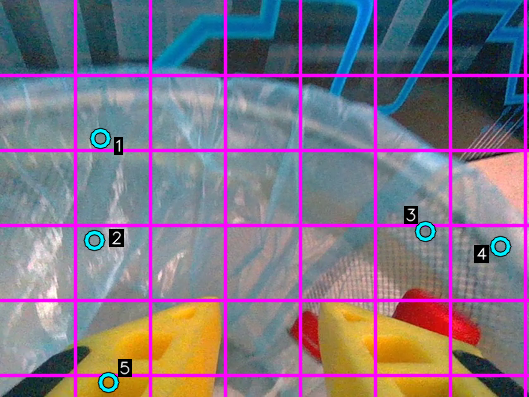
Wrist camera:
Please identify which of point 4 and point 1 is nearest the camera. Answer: Point 4.
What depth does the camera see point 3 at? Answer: 13.3 centimetres.
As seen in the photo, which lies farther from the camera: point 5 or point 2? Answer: Point 2.
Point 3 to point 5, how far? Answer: 12.3 centimetres.
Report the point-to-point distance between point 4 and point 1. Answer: 15.9 centimetres.
